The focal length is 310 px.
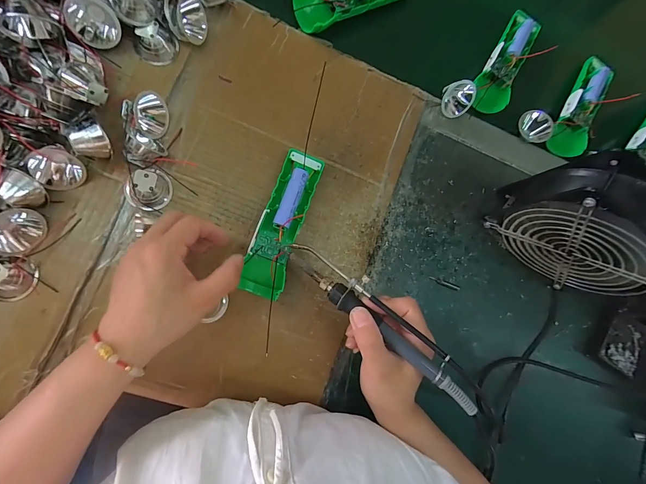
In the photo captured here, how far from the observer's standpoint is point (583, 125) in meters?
0.378

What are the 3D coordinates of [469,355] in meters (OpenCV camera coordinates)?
(0.175, 0.135, 0.370)

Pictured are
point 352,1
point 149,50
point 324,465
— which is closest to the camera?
point 324,465

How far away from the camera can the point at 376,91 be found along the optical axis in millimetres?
363

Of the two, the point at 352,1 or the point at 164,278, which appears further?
the point at 352,1

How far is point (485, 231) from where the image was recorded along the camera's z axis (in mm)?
384

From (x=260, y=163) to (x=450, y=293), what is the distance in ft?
0.897

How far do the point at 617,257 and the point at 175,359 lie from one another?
0.421m

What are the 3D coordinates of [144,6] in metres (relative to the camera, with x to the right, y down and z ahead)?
(-0.167, -0.219, 0.285)

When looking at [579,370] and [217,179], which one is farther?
[579,370]

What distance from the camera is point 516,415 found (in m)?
0.360

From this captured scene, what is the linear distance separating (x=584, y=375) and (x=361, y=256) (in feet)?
1.012

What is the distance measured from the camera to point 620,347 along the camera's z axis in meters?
0.373

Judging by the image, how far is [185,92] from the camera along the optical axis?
326mm

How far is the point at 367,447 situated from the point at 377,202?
0.796 ft

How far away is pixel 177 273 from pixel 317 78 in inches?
10.49

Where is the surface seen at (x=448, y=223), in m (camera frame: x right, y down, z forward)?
(0.155, -0.023, 0.382)

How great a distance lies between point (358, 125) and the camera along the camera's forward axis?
361mm

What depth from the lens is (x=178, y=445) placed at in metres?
0.214

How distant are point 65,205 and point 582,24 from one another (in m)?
1.168

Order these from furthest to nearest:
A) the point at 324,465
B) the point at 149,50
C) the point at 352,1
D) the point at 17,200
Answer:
the point at 352,1 → the point at 149,50 → the point at 17,200 → the point at 324,465

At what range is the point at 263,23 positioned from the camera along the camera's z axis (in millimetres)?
345

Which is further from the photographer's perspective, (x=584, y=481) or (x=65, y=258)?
(x=584, y=481)
